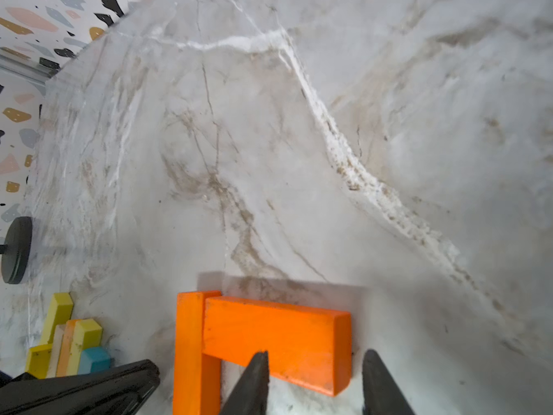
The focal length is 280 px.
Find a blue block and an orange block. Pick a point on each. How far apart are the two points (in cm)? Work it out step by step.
Blue block: pixel (95, 358), depth ≈ 24.5 cm
Orange block: pixel (303, 335), depth ≈ 12.0 cm
Gap across the image ≈ 20.4 cm
Depth gap = 24.5 − 12.0 = 12.5 cm
Straight-line distance = √(gap across the image² + depth gap²) = √(20.4² + 12.5²) = 23.9 cm
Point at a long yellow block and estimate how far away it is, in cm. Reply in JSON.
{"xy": [59, 312], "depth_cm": 31.6}
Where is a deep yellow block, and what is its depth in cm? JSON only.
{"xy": [37, 362], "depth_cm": 29.8}
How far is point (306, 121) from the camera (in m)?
0.155
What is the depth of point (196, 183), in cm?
21.0
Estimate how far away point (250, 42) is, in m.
0.195
